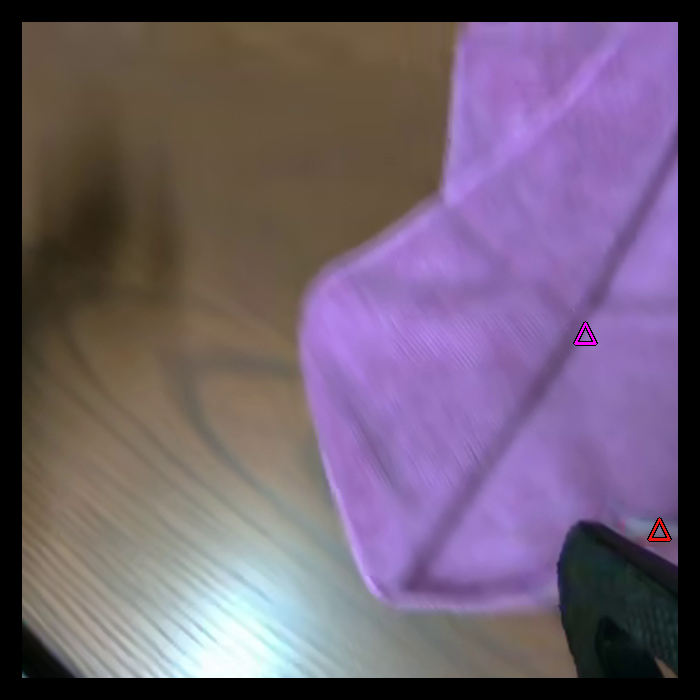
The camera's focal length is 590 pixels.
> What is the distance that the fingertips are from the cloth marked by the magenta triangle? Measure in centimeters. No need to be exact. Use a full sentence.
From the end effector fingertips to the cloth marked by the magenta triangle it is 22 cm.
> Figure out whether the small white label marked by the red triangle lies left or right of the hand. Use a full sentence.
For alignment with the small white label marked by the red triangle, the direction of travel is right.
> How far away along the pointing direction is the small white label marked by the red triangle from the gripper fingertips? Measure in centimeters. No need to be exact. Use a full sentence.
The remaining forward travel before the fingers are even with the small white label marked by the red triangle is 10 cm.
